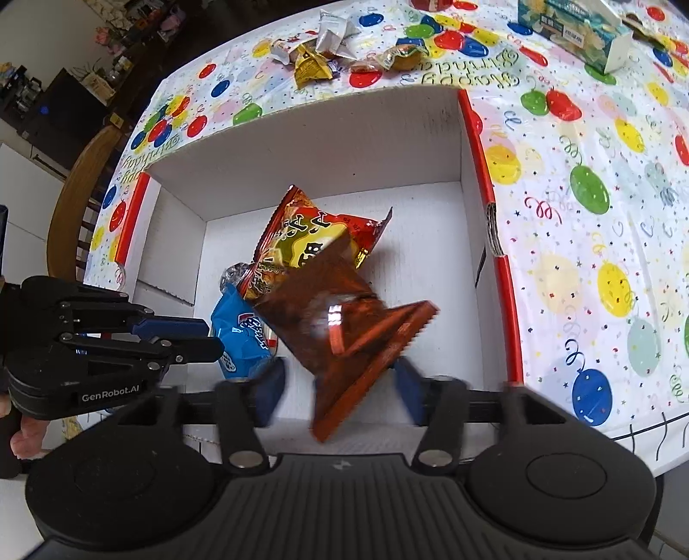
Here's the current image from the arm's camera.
[request] Does the point at (375, 77) appear deeper in the image than the point at (538, 246)? Return a boolean.
[reply] True
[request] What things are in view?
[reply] gripper, snack packets, open box, tablecloth, wrapped candies, chair
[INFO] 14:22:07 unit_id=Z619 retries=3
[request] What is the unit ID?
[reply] Z619
[request] What distance is the balloon-print birthday cloth at (589, 186) from the camera at?
[reply] About 227 mm.
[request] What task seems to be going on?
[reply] moving packaged snacks with a gripper
[request] farther from camera: the brown foil bag at (339, 331) than the point at (602, 344)? Return a boolean.
[reply] False
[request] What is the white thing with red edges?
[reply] It is an open cardboard box with snack packets in it.
